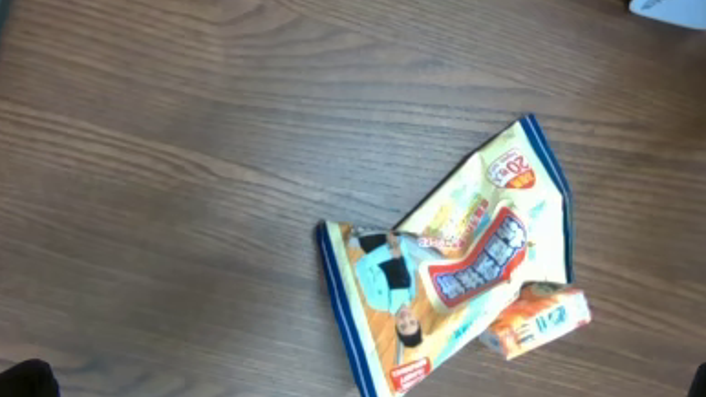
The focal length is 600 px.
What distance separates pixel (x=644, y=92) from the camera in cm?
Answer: 49.9 cm
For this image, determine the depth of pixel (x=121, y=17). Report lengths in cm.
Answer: 43.6 cm
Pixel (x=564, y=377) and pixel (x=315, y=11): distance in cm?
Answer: 35.5 cm
